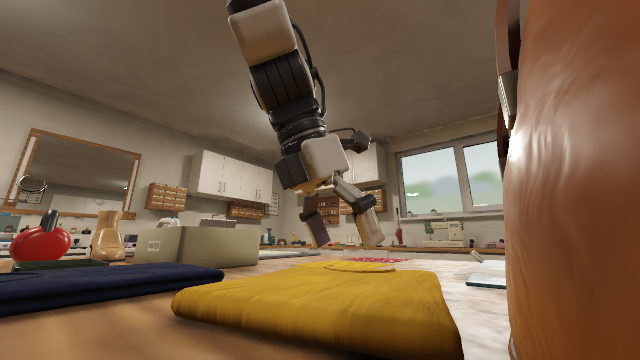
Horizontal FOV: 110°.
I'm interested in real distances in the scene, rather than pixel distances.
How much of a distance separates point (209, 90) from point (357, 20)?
1.614 meters

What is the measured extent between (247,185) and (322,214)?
131.7cm

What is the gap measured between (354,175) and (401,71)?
157.3 centimetres

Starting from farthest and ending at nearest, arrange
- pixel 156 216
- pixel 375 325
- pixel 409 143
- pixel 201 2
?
pixel 409 143 → pixel 156 216 → pixel 201 2 → pixel 375 325

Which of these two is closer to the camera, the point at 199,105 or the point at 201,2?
the point at 201,2

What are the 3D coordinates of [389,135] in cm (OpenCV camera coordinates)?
(102.9, -65.9, 335.3)

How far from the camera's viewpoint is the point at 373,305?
0.159 metres

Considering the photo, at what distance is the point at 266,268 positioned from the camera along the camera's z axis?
0.575m

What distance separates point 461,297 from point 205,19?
2.087 meters

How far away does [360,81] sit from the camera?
87.45 inches

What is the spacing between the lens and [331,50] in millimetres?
1861

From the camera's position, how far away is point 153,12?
1553mm

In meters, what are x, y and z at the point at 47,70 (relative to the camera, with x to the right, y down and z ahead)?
(-2.505, -1.007, 2.082)

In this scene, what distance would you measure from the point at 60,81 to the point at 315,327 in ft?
11.341

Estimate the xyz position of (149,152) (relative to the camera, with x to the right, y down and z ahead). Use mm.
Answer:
(-2166, -349, 2877)

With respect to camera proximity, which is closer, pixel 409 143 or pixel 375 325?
pixel 375 325

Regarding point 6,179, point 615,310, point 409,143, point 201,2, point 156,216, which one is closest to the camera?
point 615,310

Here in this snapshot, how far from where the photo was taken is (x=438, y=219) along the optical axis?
2.829 metres

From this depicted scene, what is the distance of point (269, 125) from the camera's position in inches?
120.76

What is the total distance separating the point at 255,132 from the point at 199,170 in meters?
0.917

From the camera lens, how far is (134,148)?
275.9 centimetres

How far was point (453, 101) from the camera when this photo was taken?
2537 millimetres

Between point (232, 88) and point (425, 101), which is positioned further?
point (425, 101)
